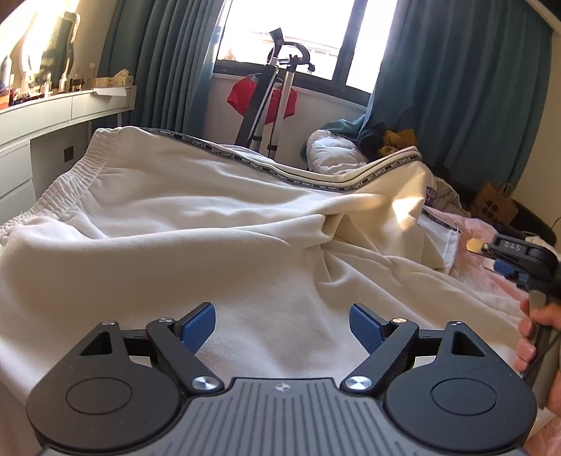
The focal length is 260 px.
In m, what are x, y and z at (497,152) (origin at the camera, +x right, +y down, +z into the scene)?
(1.600, -0.665, 1.378)

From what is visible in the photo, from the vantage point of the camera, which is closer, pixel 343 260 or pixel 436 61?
pixel 343 260

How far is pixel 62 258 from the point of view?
0.423ft

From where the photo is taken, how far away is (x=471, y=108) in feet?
4.077

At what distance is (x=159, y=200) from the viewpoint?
0.303 m

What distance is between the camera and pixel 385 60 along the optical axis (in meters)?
1.105

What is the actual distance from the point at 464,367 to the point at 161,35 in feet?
6.288

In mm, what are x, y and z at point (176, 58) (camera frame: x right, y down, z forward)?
(-656, -1138, 1236)

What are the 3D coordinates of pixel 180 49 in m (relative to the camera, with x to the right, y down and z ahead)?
(-0.632, -1.187, 1.206)

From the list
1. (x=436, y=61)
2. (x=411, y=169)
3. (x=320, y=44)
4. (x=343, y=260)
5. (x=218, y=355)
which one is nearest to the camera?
(x=218, y=355)

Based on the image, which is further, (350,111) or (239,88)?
(350,111)

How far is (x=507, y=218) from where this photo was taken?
4.111ft

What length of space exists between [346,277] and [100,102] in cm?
149.7

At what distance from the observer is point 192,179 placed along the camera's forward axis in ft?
1.147

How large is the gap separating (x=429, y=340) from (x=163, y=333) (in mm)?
100

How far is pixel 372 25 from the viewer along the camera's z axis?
3.992ft

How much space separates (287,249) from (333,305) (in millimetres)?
68

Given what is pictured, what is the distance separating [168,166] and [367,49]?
168.6 centimetres

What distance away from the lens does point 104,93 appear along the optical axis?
98.4cm

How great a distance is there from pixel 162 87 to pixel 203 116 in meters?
0.356

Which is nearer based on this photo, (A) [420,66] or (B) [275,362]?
(B) [275,362]

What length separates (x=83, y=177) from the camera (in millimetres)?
252

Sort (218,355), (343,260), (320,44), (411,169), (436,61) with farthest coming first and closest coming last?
1. (320,44)
2. (436,61)
3. (411,169)
4. (343,260)
5. (218,355)
